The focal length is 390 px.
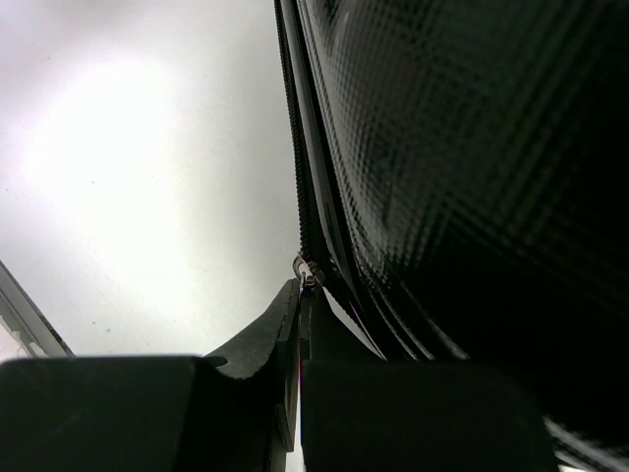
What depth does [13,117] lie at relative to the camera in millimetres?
343

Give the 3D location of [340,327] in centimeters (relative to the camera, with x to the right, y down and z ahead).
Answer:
(0.6, 2.2, 9.6)

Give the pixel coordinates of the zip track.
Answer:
(298, 187)

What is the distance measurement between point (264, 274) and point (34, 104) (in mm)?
279

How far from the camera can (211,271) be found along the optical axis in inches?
10.04

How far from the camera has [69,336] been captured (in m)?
0.258

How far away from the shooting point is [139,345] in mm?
247

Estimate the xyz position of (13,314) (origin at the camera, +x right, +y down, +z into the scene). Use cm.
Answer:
(-21.5, 5.3, 27.2)

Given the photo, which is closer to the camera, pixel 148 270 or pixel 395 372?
pixel 395 372

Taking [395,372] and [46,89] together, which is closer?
[395,372]

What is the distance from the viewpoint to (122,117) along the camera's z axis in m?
0.318

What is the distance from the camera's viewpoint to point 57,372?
1.30 inches

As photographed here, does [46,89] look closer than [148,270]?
No

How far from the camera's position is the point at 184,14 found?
0.349 metres

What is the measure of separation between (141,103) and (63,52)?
120mm

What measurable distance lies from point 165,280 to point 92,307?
0.180ft

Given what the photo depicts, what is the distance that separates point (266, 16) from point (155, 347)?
0.277 m

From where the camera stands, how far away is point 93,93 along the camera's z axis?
1.098ft
